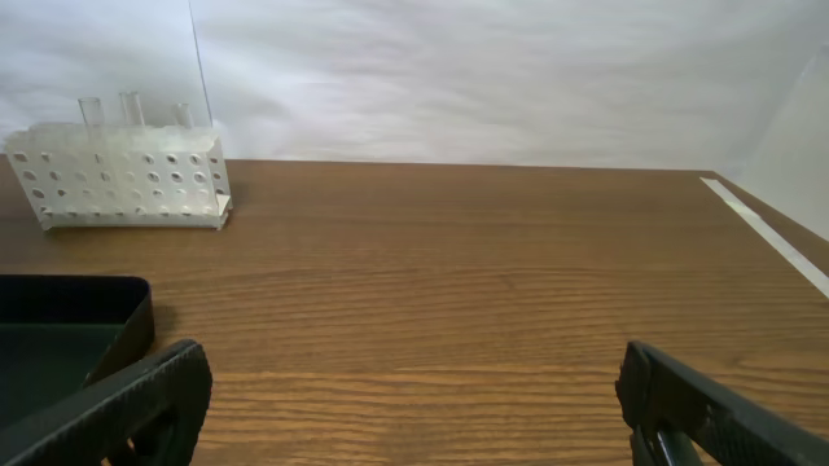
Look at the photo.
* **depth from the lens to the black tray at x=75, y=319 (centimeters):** 32
